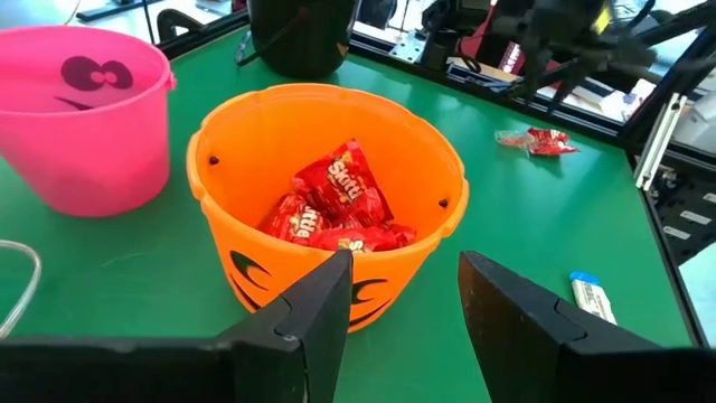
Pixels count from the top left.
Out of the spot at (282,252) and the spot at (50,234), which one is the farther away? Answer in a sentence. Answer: As for the spot at (282,252) and the spot at (50,234), the farther away is the spot at (50,234).
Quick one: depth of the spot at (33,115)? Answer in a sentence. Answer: The camera is separated from the spot at (33,115) by 22.8 cm.
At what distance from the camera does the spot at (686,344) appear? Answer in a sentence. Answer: The distance from the camera to the spot at (686,344) comes out to 35.4 cm.
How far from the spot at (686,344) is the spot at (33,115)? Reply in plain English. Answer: Straight-line distance, the spot at (33,115) to the spot at (686,344): 57.7 cm.
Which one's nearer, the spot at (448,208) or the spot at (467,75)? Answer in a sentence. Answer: The spot at (448,208) and the spot at (467,75) differ in depth, and the closer of them is the spot at (448,208).
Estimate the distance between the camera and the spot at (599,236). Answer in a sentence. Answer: In camera coordinates, the spot at (599,236) has a depth of 44.2 cm.
